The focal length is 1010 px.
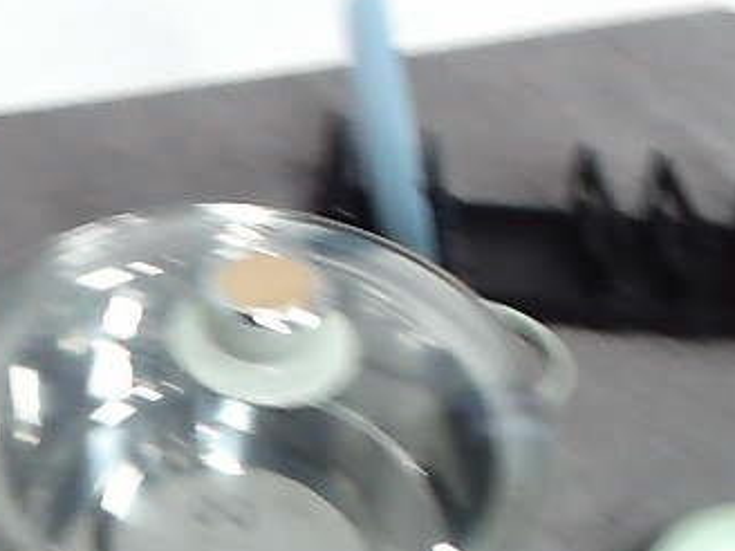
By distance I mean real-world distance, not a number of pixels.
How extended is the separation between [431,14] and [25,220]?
0.453 meters

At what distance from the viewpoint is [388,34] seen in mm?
570

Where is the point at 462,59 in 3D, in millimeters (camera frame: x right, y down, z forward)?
(90, -204, 995)

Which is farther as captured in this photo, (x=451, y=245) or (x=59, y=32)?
(x=59, y=32)

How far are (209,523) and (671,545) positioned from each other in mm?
242

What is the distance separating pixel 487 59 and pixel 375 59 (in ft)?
1.511

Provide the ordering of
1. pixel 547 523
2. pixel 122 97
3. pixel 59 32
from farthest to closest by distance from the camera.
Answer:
pixel 122 97, pixel 59 32, pixel 547 523

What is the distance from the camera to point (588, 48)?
3.465ft

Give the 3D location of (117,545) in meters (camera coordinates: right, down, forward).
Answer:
(-0.116, 0.125, 0.458)

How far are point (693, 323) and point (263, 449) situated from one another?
34.0 cm

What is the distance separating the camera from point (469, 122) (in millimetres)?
900

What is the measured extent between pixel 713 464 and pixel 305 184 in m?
0.359

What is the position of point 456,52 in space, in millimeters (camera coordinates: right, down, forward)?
(84, -212, 1003)

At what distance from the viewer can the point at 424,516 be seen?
1.618 feet

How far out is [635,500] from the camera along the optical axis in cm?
58.6

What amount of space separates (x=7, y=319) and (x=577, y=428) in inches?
13.94

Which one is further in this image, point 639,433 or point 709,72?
point 709,72

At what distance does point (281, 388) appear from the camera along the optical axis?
14.47 inches

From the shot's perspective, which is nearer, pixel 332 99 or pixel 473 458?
pixel 473 458

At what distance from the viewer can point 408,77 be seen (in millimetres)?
950

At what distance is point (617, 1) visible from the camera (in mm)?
1101

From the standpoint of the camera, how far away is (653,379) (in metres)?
0.672

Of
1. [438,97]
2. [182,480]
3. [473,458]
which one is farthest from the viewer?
[438,97]
